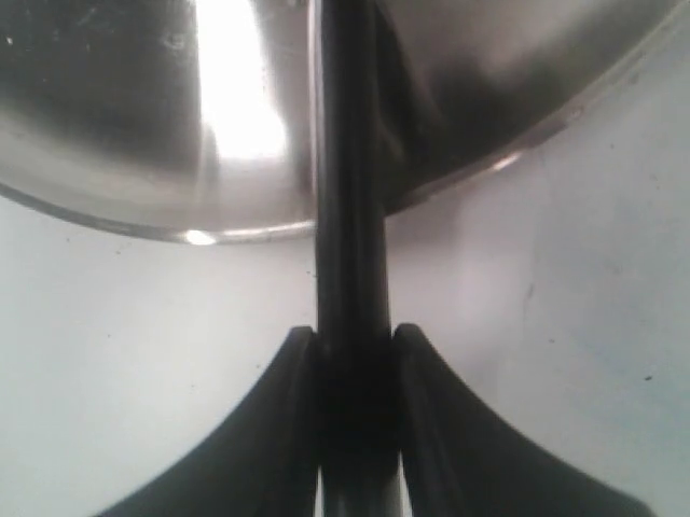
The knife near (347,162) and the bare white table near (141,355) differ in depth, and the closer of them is the knife.
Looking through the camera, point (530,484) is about six centimetres away.
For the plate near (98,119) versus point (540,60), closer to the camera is point (540,60).
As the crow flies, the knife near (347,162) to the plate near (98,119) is eight centimetres.
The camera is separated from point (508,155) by thirteen centimetres.
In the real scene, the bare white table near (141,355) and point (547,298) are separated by twelve centimetres, point to point.
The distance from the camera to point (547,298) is fourteen centimetres.
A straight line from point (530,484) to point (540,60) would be ten centimetres long.
